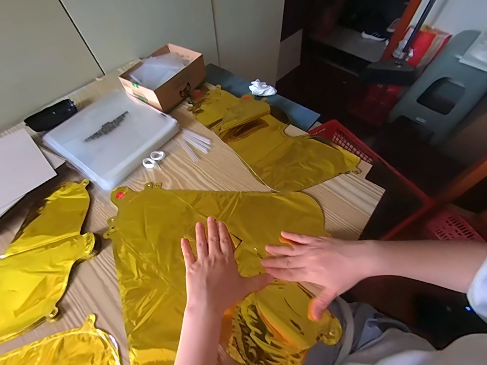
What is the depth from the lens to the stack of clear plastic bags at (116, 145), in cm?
50.3
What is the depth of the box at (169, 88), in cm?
58.0
